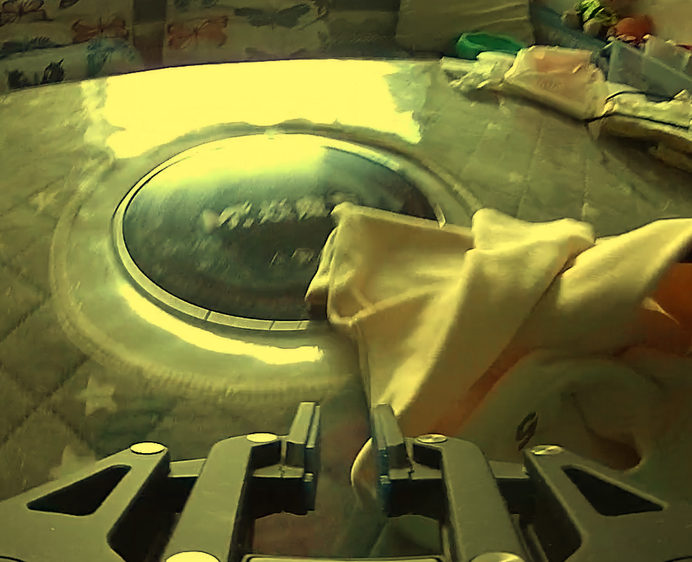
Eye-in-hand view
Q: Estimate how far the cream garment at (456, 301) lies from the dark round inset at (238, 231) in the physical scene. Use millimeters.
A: 194 mm
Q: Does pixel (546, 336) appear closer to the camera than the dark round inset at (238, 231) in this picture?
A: yes
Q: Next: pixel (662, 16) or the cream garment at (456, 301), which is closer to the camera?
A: the cream garment at (456, 301)
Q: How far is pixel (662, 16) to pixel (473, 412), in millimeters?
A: 2121 mm
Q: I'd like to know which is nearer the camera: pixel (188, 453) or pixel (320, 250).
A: pixel (188, 453)
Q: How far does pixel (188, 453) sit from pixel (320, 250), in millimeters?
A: 163 mm
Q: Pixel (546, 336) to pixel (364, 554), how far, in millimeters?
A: 111 mm
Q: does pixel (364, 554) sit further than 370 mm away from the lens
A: no
